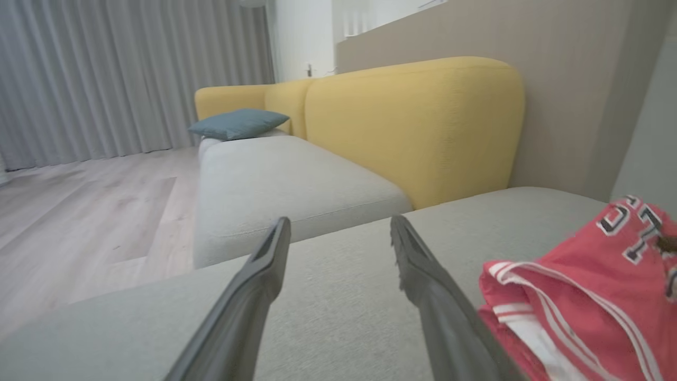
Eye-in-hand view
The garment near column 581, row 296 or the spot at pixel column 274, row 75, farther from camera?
My answer is the spot at pixel column 274, row 75.

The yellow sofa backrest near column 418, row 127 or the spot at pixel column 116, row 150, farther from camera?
My answer is the spot at pixel column 116, row 150.

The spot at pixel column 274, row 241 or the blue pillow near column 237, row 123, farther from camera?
My answer is the blue pillow near column 237, row 123.

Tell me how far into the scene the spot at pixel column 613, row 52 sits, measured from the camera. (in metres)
About 0.533m from the camera.

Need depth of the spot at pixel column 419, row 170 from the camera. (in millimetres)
727mm from the camera.

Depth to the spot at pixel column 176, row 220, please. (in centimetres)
The camera is 134.9cm from the spot at pixel column 176, row 220.

